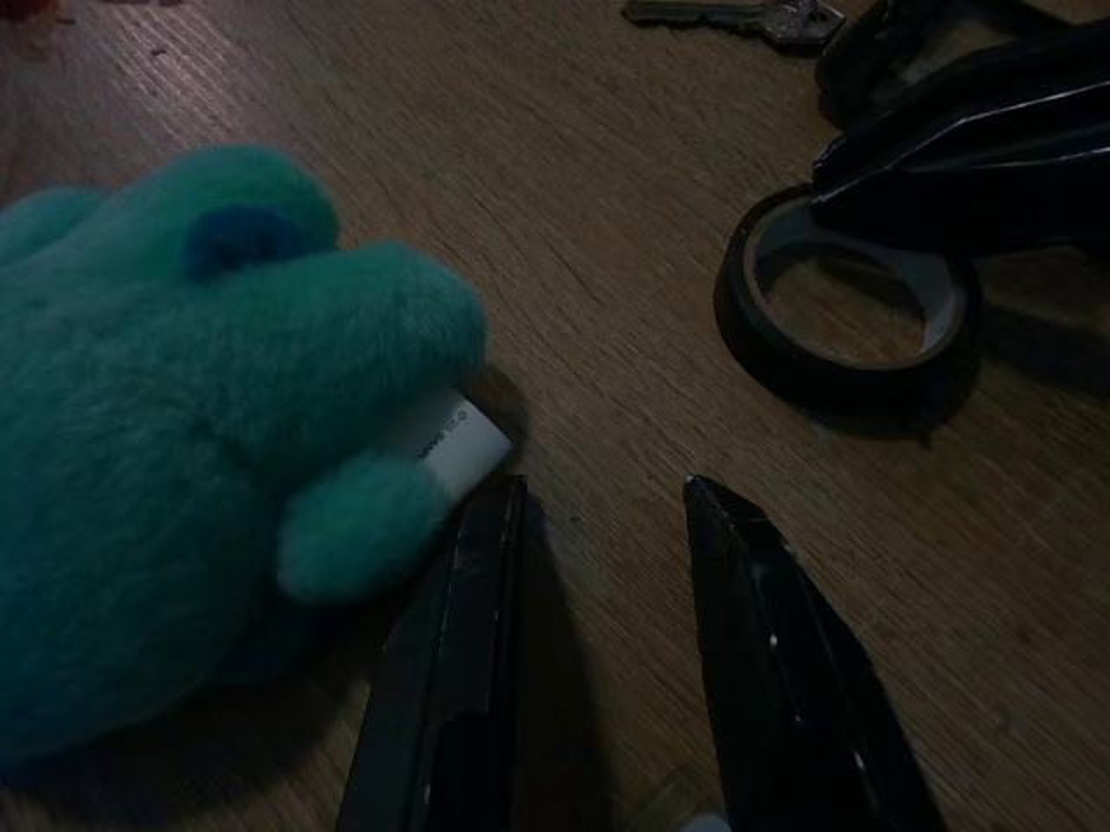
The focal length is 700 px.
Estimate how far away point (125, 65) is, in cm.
16.5
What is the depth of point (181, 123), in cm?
15.7
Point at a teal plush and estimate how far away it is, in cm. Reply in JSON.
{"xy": [191, 418], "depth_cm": 8.1}
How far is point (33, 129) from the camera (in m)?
0.156
